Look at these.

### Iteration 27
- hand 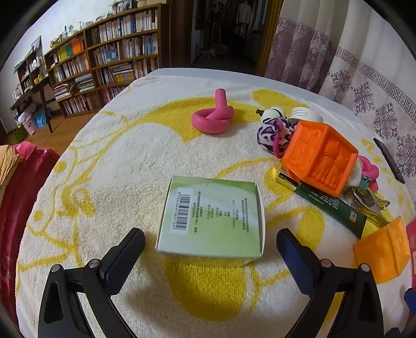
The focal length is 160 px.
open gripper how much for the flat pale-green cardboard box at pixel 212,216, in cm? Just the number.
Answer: 5.2

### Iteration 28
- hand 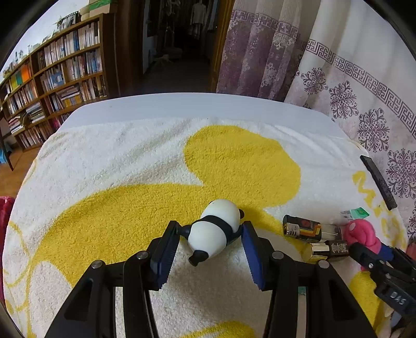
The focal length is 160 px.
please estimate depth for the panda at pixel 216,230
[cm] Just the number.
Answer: 10.0
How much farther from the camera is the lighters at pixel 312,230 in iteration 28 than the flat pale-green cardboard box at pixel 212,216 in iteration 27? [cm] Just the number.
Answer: 5.6
